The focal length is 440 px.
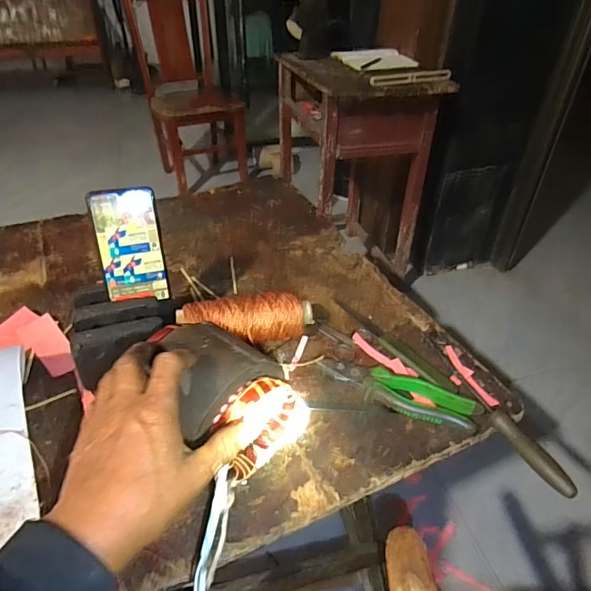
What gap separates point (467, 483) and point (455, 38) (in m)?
1.266

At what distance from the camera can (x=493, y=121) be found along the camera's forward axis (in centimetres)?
145.6

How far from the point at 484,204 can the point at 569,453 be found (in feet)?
2.997

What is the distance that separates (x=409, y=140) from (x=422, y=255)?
521 millimetres

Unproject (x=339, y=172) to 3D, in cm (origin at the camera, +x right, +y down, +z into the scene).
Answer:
(21.5, -59.7, 211.8)

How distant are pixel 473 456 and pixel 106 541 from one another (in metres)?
0.998

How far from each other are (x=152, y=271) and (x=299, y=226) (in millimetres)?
348

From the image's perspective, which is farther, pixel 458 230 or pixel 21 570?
pixel 458 230

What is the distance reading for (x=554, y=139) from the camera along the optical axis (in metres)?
1.491

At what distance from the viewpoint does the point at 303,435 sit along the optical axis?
0.485m

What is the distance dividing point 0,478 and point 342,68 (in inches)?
52.39

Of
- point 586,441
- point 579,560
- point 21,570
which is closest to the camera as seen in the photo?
point 21,570

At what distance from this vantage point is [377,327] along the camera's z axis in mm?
618

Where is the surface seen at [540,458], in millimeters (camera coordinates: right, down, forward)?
(248, 165, 443)

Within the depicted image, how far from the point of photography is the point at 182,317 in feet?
1.800

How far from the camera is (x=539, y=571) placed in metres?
0.911

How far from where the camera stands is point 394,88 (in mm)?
1151

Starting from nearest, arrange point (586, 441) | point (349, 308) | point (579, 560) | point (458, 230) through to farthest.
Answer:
point (349, 308)
point (579, 560)
point (586, 441)
point (458, 230)

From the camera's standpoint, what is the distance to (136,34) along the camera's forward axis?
7.243ft

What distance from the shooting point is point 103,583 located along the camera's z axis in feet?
0.834

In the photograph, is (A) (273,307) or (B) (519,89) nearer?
(A) (273,307)

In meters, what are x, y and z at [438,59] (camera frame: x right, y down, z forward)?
(0.451, -0.744, 1.377)

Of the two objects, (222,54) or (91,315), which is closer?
(91,315)
